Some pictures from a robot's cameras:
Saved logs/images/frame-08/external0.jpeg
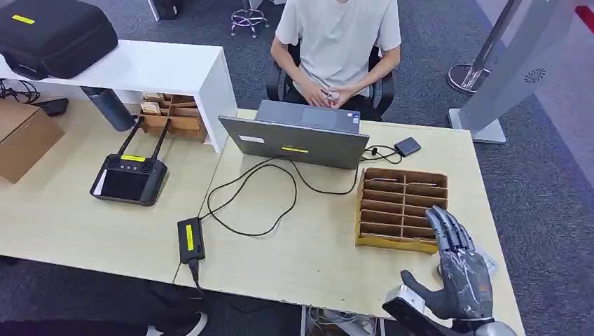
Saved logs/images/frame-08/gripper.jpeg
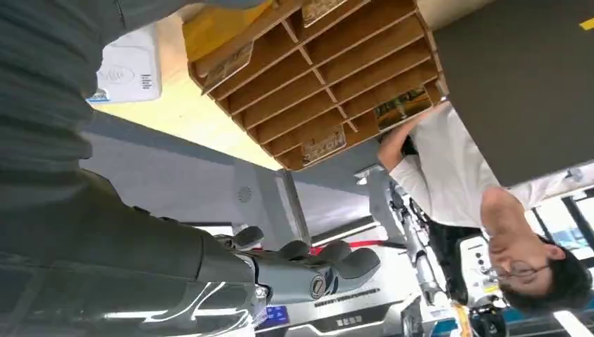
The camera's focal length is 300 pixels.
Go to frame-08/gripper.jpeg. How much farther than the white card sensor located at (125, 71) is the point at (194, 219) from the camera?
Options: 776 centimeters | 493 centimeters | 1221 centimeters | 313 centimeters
313 centimeters
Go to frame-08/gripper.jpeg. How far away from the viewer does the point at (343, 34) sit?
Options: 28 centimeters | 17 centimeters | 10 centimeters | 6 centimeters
28 centimeters
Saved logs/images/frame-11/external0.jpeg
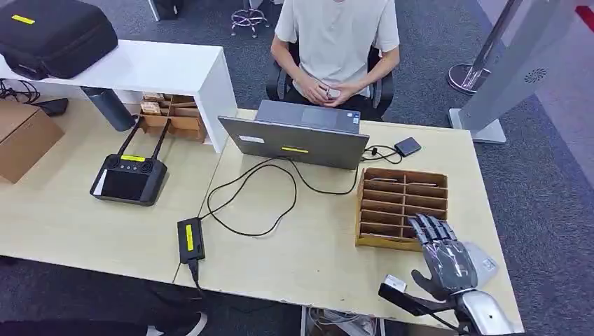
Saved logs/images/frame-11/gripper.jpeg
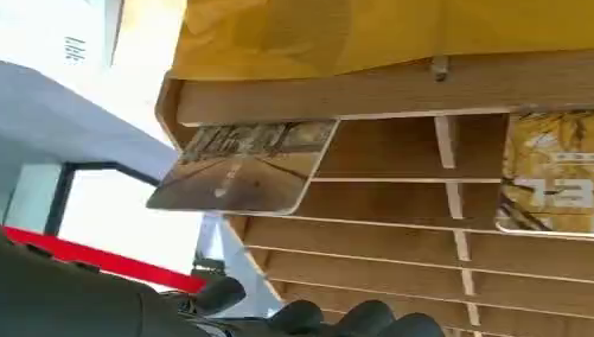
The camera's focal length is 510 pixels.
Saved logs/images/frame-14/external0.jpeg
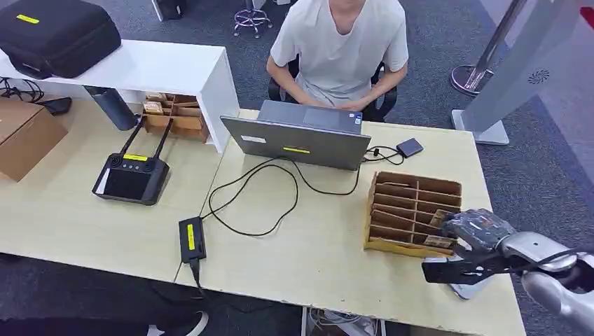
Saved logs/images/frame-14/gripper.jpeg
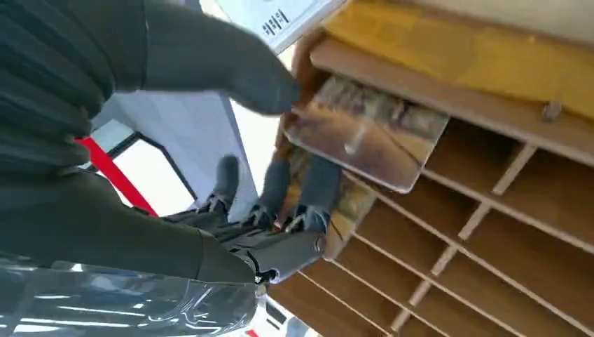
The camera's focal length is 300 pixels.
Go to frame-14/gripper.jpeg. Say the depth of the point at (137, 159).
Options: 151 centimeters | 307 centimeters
307 centimeters
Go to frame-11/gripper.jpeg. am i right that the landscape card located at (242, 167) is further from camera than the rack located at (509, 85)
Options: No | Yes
Yes
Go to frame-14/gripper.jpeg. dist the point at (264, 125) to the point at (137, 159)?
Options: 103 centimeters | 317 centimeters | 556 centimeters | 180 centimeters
317 centimeters
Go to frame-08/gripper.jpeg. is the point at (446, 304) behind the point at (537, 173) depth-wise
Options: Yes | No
Yes
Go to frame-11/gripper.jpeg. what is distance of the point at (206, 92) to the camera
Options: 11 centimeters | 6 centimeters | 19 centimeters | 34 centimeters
19 centimeters
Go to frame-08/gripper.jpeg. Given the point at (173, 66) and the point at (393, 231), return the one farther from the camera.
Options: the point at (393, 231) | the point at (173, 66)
the point at (393, 231)
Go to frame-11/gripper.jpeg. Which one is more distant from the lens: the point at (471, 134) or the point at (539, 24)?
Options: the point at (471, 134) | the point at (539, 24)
the point at (471, 134)
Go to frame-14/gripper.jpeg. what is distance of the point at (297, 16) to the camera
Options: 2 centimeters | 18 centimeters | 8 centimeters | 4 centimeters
18 centimeters
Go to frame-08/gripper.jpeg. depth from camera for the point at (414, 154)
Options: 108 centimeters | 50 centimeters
108 centimeters
